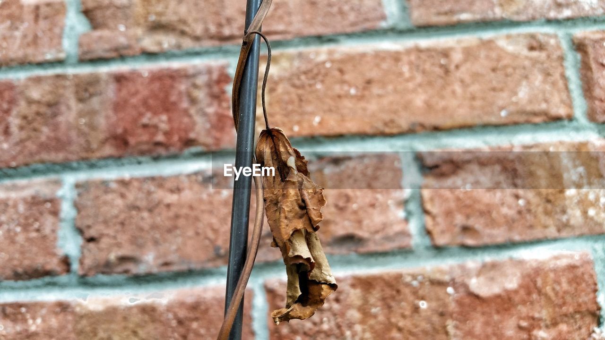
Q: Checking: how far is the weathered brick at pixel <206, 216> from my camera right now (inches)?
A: 13.9
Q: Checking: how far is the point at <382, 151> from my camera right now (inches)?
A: 14.1
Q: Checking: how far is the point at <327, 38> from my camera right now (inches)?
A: 14.7
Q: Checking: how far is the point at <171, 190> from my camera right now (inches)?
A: 14.0
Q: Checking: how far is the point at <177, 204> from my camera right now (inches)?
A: 14.0
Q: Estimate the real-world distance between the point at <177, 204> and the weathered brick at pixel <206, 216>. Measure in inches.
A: 0.8
